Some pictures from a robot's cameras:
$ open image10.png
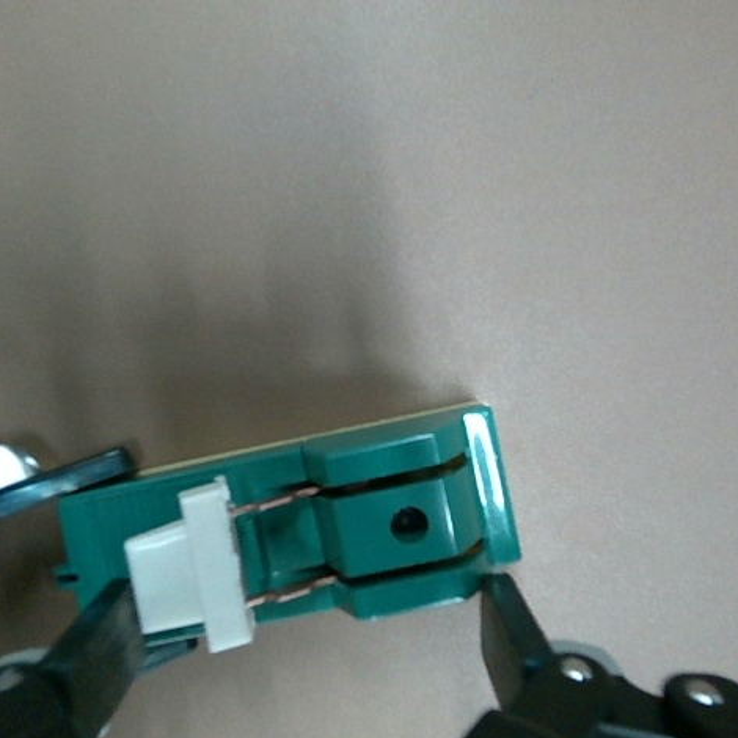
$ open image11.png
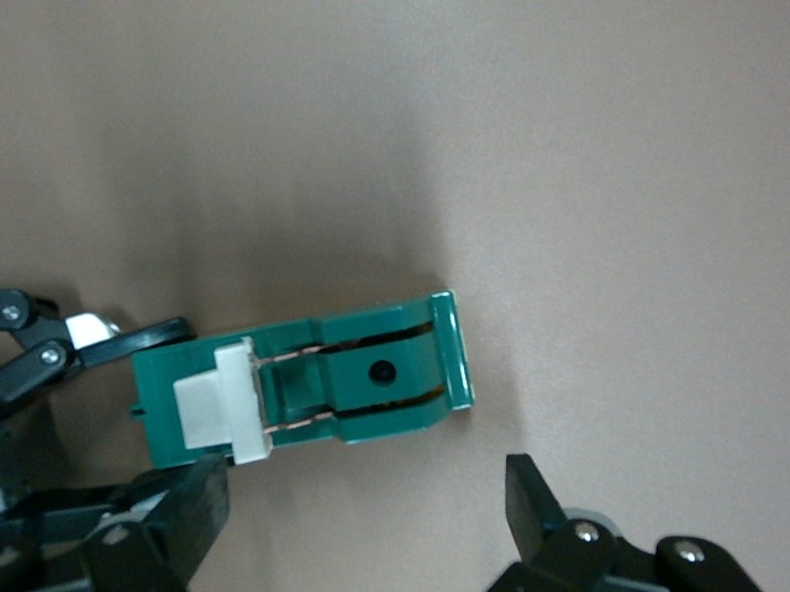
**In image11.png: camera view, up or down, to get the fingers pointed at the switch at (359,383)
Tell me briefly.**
Looks like up.

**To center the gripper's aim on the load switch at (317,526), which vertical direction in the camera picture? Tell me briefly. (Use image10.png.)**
I'd say up.

